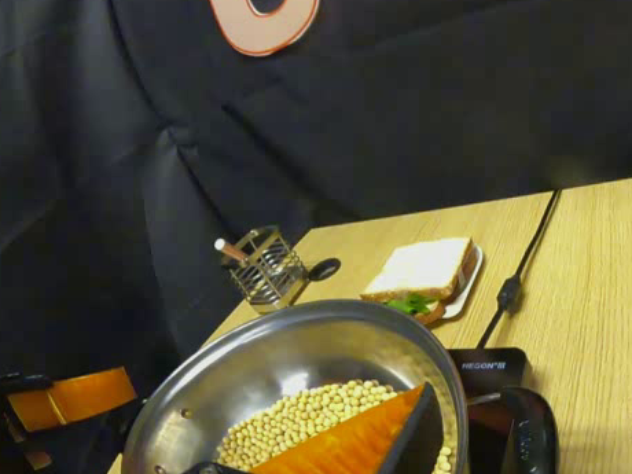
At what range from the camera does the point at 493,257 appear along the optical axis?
457 millimetres

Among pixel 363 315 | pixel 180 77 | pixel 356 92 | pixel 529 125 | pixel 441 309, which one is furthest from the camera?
pixel 180 77

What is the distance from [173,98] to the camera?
84.1 centimetres

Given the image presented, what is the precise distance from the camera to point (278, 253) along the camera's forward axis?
1.889 feet

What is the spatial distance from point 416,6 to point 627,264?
0.473m

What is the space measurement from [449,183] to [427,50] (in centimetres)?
24.2

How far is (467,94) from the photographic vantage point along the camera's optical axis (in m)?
0.565

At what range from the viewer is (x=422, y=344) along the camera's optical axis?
24.3 centimetres

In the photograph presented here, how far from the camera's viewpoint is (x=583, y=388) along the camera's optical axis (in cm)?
26.0

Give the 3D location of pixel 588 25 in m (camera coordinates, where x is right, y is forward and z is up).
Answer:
(0.313, 0.413, 0.308)

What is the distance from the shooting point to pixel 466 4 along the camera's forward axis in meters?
0.488

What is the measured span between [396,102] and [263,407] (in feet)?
1.675

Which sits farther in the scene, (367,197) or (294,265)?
(367,197)

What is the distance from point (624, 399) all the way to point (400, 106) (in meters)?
0.547

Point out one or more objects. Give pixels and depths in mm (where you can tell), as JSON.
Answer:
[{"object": "sandwich", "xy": [422, 274], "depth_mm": 412}, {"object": "pot", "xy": [296, 436]}, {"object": "wire holder", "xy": [264, 267]}]

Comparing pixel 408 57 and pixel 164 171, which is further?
pixel 164 171

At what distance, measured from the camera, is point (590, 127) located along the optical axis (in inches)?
19.41

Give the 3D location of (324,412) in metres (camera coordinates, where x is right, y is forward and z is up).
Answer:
(-0.006, 0.302, -0.141)
